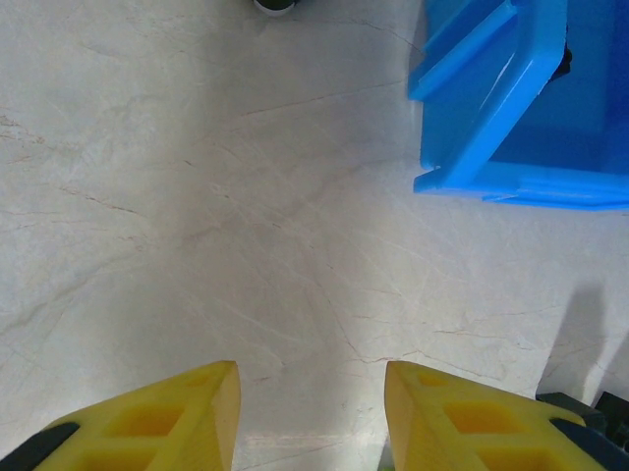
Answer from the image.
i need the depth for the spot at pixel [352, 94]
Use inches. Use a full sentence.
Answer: The spot at pixel [352, 94] appears at a camera distance of 9.0 inches.
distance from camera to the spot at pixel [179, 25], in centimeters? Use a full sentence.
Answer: The spot at pixel [179, 25] appears at a camera distance of 21.2 centimeters.
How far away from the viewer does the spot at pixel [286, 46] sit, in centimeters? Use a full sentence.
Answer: Relative to the camera, the spot at pixel [286, 46] sits at a depth of 22.2 centimeters.
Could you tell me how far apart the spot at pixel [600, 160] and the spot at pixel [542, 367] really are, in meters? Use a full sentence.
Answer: The actual distance between the spot at pixel [600, 160] and the spot at pixel [542, 367] is close to 0.140 meters.
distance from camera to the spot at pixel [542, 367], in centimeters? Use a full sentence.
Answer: Along the camera's viewing axis, the spot at pixel [542, 367] is 24.8 centimeters out.
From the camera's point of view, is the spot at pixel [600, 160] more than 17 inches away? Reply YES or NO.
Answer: NO
